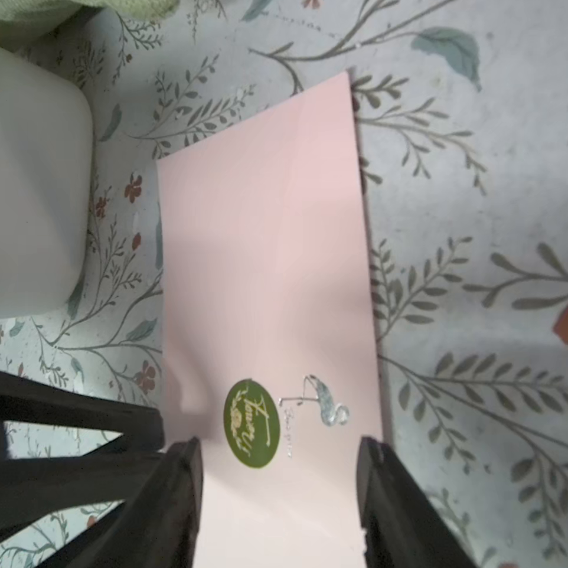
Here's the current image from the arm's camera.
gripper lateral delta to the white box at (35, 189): left 13 cm
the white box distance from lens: 21 cm
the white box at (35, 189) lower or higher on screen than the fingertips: higher
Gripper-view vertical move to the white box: up
